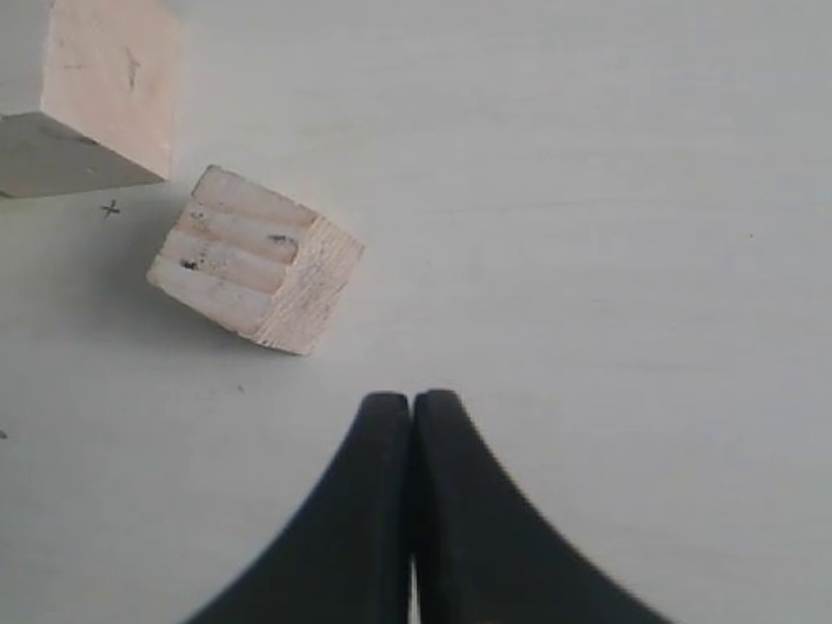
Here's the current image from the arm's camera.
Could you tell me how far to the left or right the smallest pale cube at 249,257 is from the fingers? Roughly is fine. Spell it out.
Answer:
Left by fifty-three millimetres
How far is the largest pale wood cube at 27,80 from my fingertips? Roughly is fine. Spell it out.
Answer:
Two hundred thirty-five millimetres
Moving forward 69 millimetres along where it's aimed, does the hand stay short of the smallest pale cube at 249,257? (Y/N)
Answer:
Y
